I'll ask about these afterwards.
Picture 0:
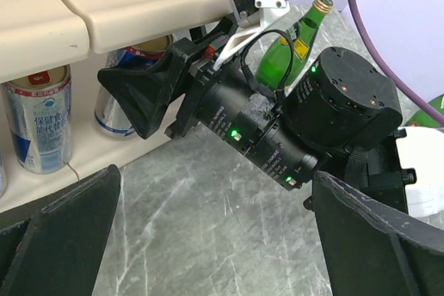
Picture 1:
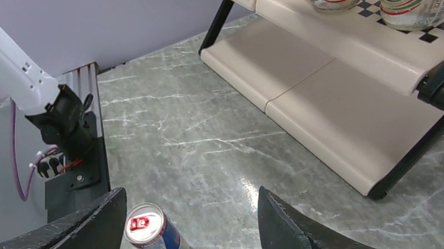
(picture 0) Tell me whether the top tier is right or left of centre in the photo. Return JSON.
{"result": "left"}
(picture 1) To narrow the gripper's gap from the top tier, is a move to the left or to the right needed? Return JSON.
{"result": "right"}
